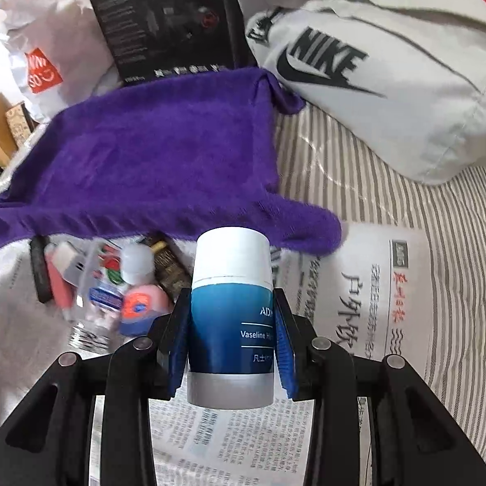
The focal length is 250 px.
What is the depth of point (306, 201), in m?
0.20
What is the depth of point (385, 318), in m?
0.14
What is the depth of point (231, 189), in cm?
20.9
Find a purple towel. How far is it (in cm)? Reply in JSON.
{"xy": [175, 156], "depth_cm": 24.2}
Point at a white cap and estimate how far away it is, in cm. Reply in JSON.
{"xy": [232, 255], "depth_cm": 10.5}
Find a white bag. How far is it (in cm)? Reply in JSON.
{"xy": [67, 67], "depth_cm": 27.9}
